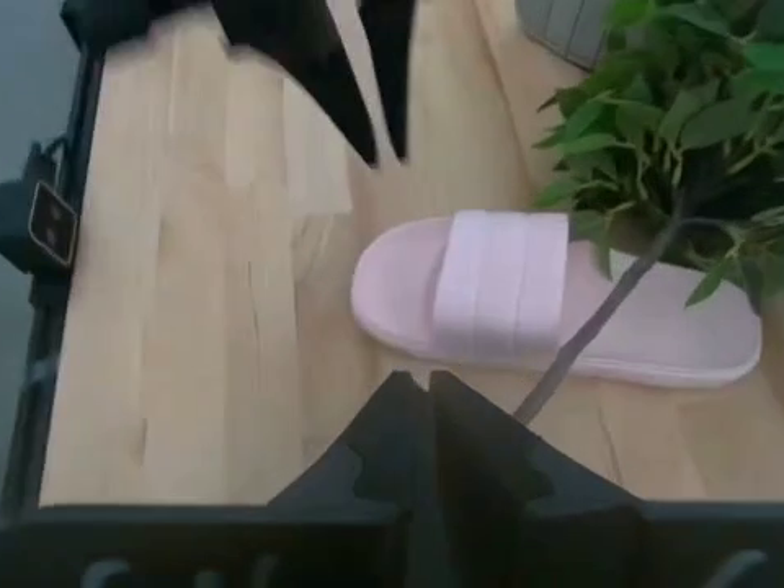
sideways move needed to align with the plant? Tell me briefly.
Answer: About 17.4 cm to the right, I think.
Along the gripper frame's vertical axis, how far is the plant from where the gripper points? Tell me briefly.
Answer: Moving 3.2 cm up aligns it.
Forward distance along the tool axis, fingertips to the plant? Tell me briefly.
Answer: 18.9 cm along the approach axis.
